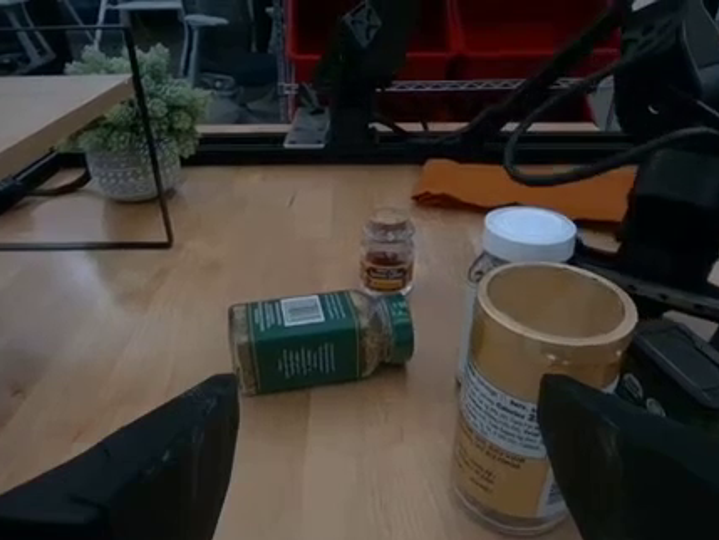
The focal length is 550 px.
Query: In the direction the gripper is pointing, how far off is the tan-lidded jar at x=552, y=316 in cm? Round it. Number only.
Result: 11
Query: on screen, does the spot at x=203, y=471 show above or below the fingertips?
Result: below
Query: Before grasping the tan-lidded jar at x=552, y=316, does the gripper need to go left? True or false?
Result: false
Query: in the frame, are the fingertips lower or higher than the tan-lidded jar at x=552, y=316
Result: lower
